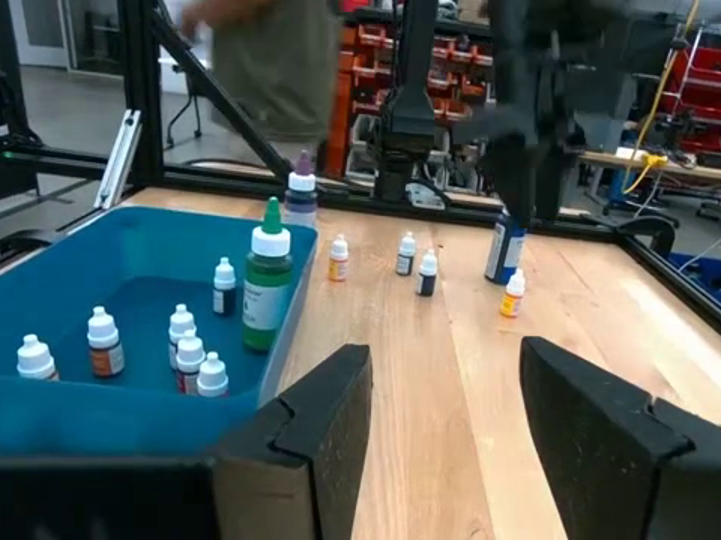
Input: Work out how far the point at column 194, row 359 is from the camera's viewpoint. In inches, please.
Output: Around 12.1 in.
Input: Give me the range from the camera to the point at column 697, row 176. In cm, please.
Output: About 215.2 cm from the camera.
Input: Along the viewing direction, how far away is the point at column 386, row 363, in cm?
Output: Roughly 38.6 cm from the viewpoint.
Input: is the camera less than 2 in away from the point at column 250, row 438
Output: No.
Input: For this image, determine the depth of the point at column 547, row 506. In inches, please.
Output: It's roughly 10.6 in from the lens.
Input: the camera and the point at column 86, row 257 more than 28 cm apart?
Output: Yes.
